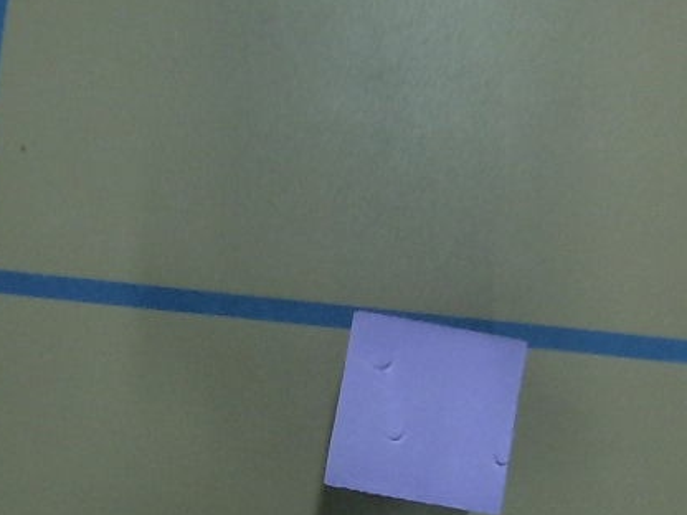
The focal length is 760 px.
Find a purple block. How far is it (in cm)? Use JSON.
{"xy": [430, 393], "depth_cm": 26.0}
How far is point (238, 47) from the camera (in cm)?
32.9
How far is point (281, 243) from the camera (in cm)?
32.3
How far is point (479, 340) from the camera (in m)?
0.26
